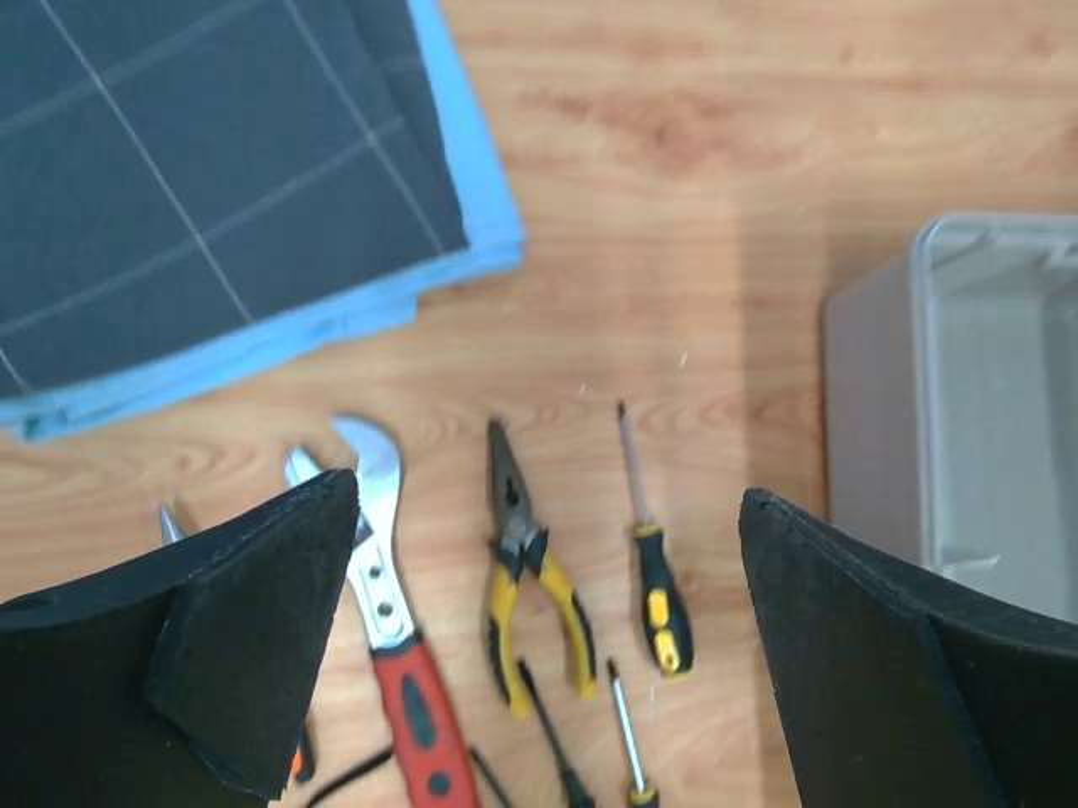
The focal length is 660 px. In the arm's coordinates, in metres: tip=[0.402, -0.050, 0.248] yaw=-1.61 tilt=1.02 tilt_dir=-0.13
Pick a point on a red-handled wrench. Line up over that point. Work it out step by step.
Red-handled wrench: pixel (428, 741)
Going straight down, the gripper lands at: (491, 495)
Gap right in the picture ≈ -0.029 m
Gap up in the picture ≈ -0.130 m
Picture right, in the arm's axes = (cos(yaw), sin(yaw)) = (cos(-1.61), sin(-1.61)) = (-0.039, -0.999)
Picture up, in the arm's axes = (-sin(yaw), cos(yaw)) = (0.999, -0.039)
Move = gap right × picture right + gap up × picture up = -0.029 × (-0.039, -0.999) + (-0.130) × (0.999, -0.039) = (-0.129, 0.034) m
Goal = tip + move = (0.402, -0.050) + (-0.129, 0.034) = (0.273, -0.016) m
Distance to move = √((-0.129)² + 0.034²) = 0.133 m
Lined up before moving (within 0.02 m)? 0.133 ≥ 0.02, so no
